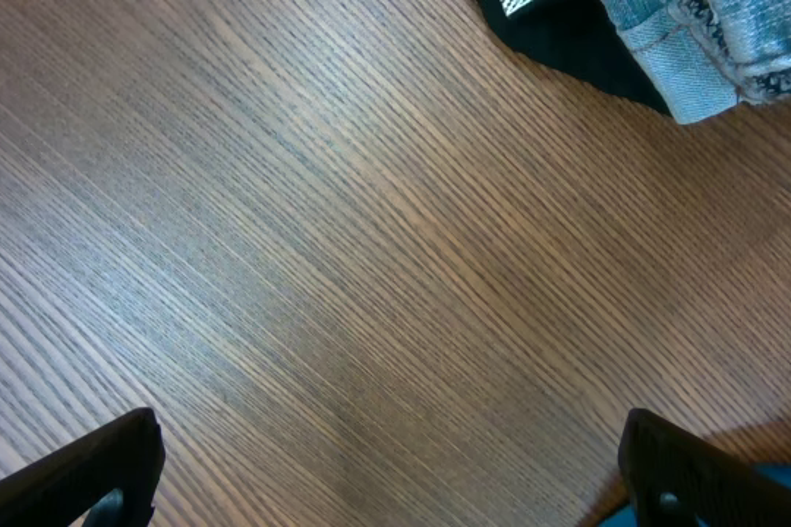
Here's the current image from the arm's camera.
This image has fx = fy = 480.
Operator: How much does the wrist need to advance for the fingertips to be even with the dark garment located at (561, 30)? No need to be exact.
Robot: 100 mm along the approach axis.
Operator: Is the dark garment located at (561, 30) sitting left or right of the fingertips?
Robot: Right, judging by the image.
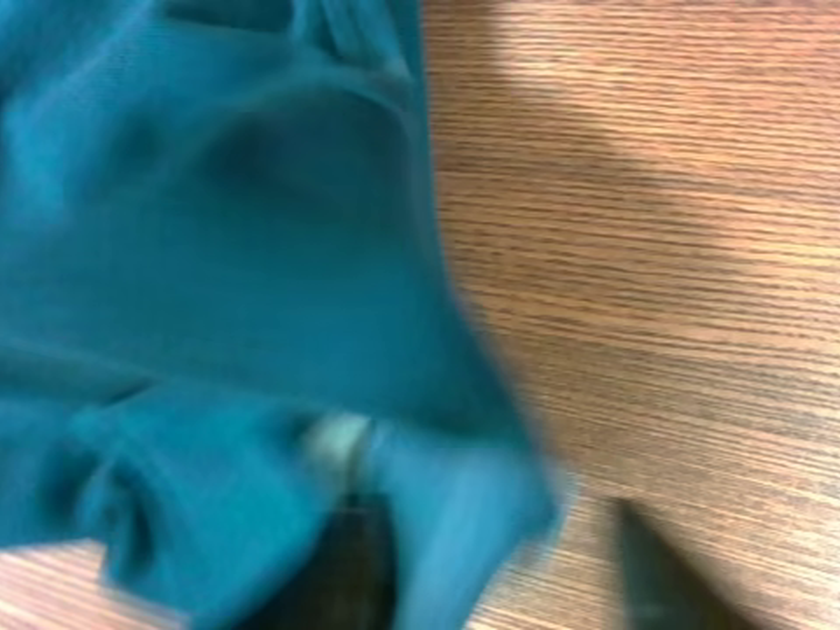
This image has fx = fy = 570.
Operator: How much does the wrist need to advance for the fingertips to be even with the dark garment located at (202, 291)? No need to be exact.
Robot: 103 mm along the approach axis.
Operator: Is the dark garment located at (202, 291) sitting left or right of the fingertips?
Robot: Left, judging by the image.
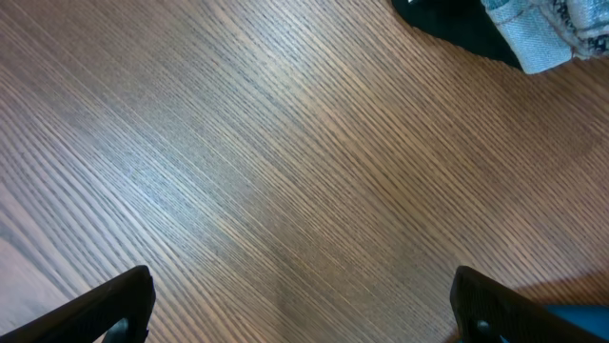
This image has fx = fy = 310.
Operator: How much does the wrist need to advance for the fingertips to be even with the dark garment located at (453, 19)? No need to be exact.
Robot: 95 mm along the approach axis.
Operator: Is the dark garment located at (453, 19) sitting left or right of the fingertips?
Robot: Right, judging by the image.
